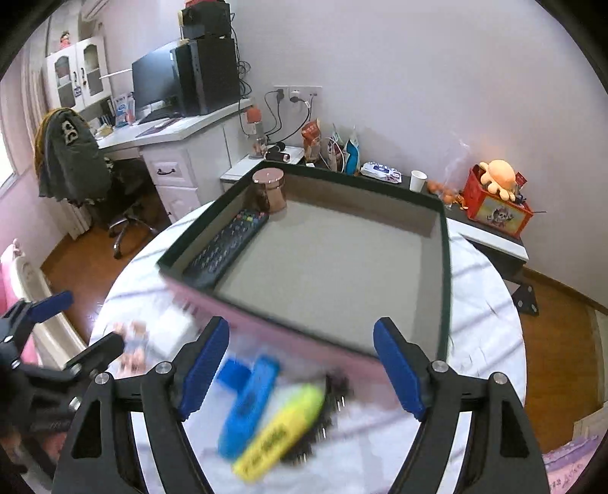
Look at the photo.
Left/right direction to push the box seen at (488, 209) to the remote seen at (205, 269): left.
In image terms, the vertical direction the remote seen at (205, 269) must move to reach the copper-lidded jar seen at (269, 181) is up.
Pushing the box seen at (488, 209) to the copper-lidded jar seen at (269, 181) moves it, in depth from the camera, closer
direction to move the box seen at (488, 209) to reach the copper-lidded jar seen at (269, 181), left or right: left
